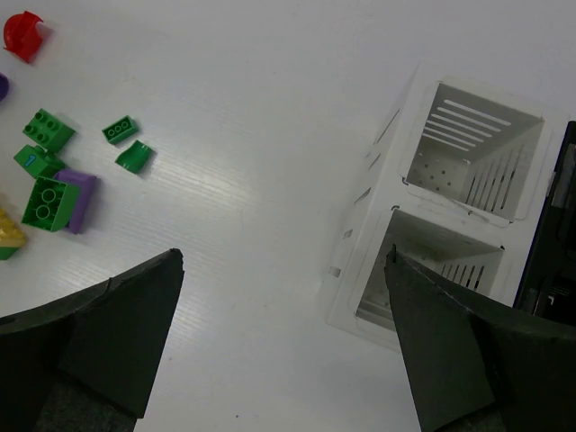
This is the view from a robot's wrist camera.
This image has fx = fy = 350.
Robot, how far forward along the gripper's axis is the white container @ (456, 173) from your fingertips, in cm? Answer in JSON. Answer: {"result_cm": 16.6}
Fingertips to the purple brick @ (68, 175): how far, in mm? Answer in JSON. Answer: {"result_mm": 303}
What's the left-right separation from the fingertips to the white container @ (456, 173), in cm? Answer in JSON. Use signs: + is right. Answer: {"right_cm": 15.9}
